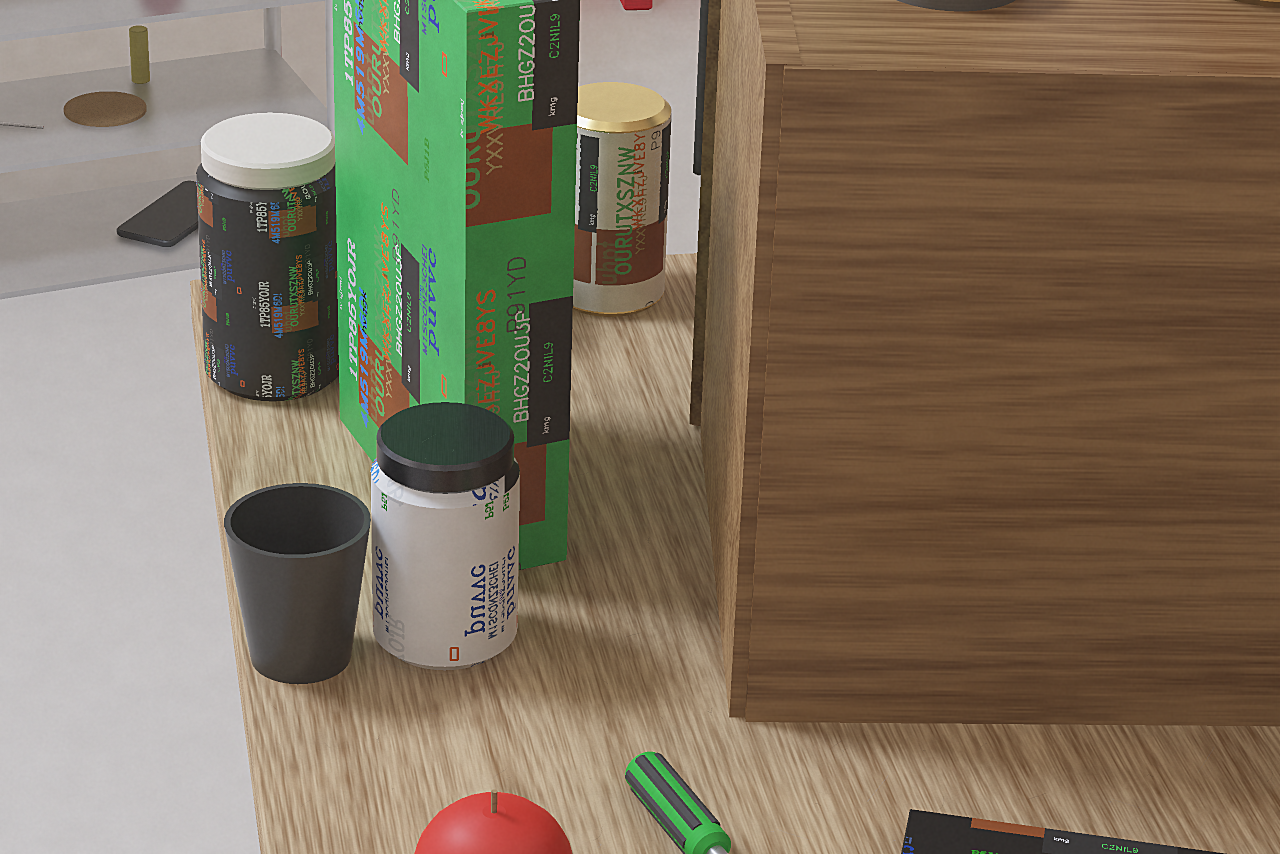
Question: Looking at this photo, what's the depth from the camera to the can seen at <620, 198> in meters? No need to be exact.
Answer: 1.7 m

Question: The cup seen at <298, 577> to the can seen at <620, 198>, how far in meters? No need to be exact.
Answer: 0.4 m

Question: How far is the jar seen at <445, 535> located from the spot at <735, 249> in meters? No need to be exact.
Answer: 0.2 m

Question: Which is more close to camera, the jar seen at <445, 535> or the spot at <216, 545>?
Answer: the jar seen at <445, 535>

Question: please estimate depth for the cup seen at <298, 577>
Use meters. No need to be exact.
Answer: 1.4 m

